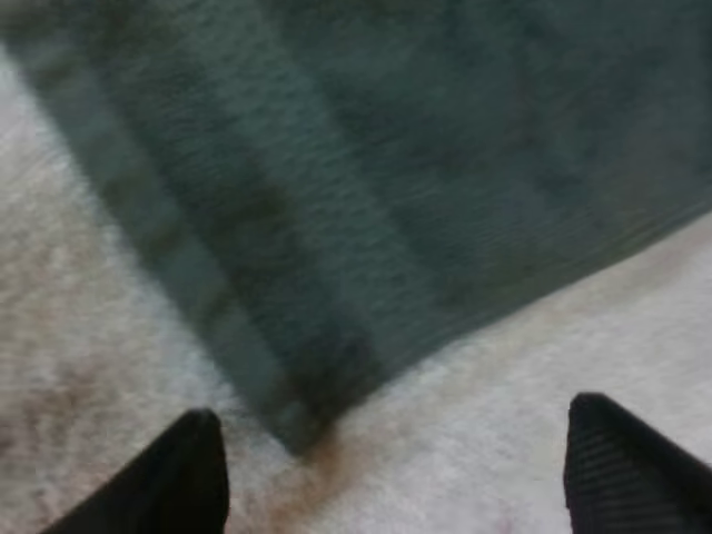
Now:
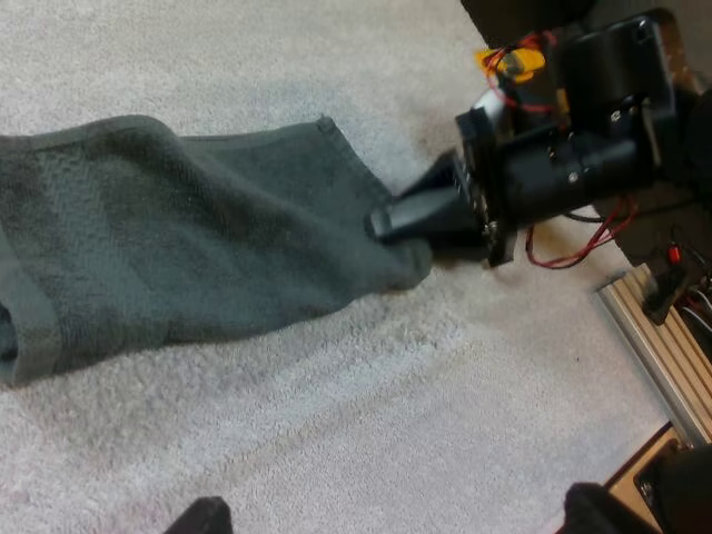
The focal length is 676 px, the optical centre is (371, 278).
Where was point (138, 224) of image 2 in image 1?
[288, 31]
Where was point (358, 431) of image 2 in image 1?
[671, 341]
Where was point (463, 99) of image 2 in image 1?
out of view
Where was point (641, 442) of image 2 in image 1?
out of view
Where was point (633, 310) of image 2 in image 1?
out of view
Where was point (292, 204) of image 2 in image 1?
out of view
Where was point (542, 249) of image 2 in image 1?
out of view
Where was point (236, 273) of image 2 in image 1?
[457, 98]
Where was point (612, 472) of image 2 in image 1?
out of view
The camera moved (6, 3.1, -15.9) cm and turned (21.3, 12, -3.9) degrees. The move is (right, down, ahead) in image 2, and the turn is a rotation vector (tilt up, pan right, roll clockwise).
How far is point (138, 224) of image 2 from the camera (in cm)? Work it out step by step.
Match in image 1: (288, 31)
Lens distortion: small
With the camera's turn undone = (288, 31) rotated by (-21.3, -12, 3.9) degrees = (156, 279)
Parallax in y = 279 - 224 = 55 px
Pixels from centre = 279 - 278 = 1 px
Depth = (focal length * move down - pixels from centre * move ahead) / parallax = (676 * 3.1 - 1 * (-15.9)) / 55 = (2095.6 - (-15.9)) / 55 = 2111.5 / 55 = 38.4 cm
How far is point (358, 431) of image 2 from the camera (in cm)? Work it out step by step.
Match in image 1: (671, 341)
Lens distortion: small
With the camera's turn undone = (671, 341) rotated by (-21.3, -12, 3.9) degrees = (522, 620)
Parallax in y = 620 - 431 = 189 px
Pixels from centre = 620 - 278 = 342 px
Depth = (focal length * move down - pixels from centre * move ahead) / parallax = (676 * 3.1 - 342 * (-15.9)) / 189 = (2095.6 - (-5437.8)) / 189 = 7533.4 / 189 = 39.9 cm
